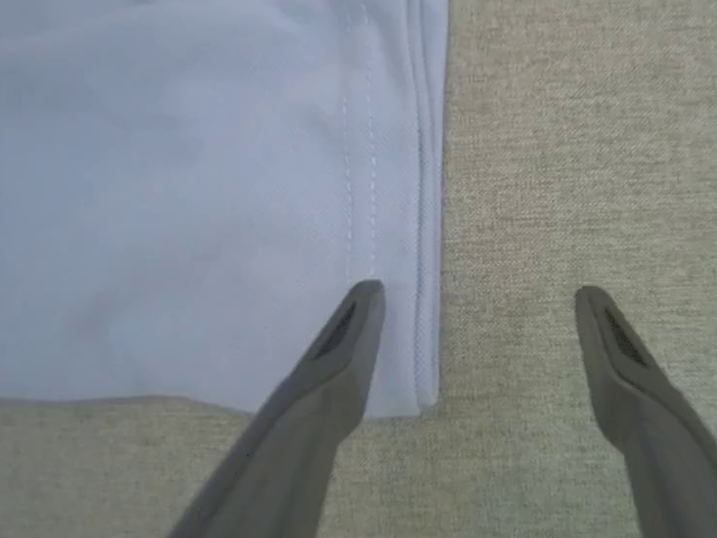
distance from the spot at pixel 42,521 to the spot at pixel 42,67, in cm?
13 cm
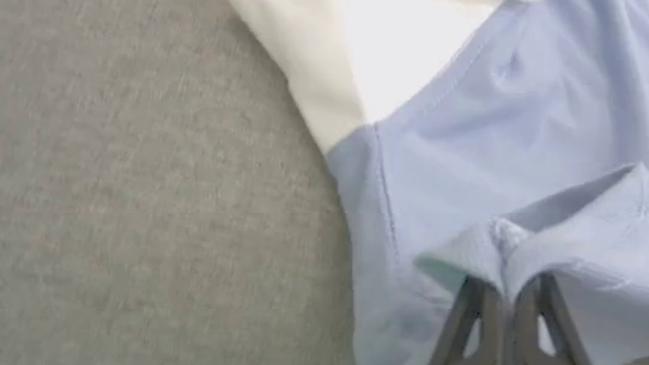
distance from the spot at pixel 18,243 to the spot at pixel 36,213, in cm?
1 cm
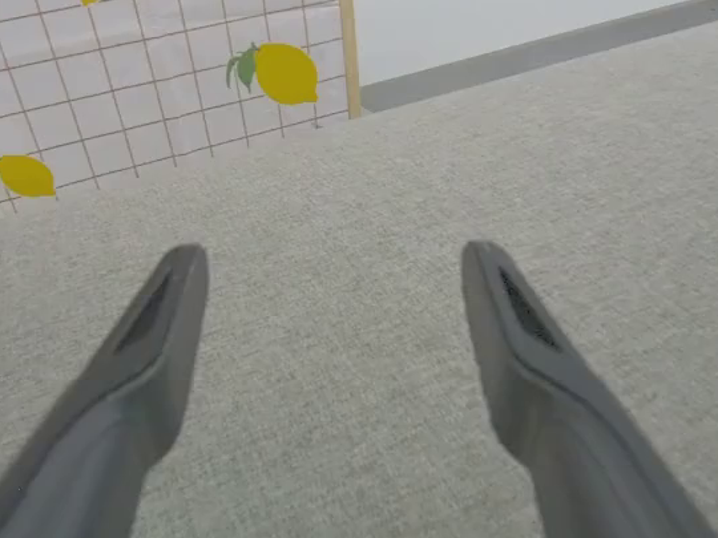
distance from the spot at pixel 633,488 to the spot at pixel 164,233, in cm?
20 cm
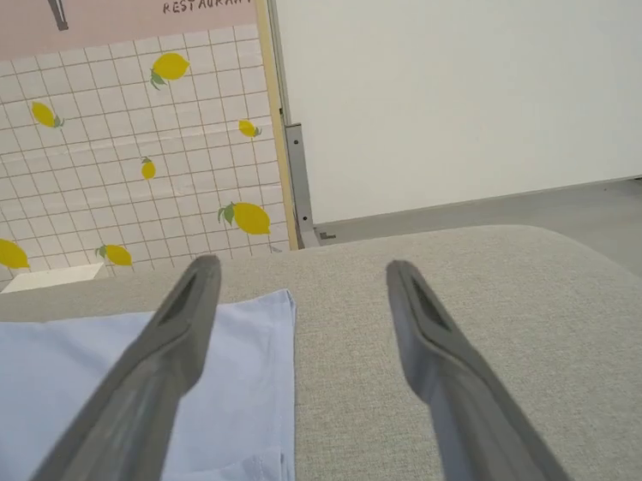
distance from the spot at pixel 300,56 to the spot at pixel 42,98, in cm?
58 cm
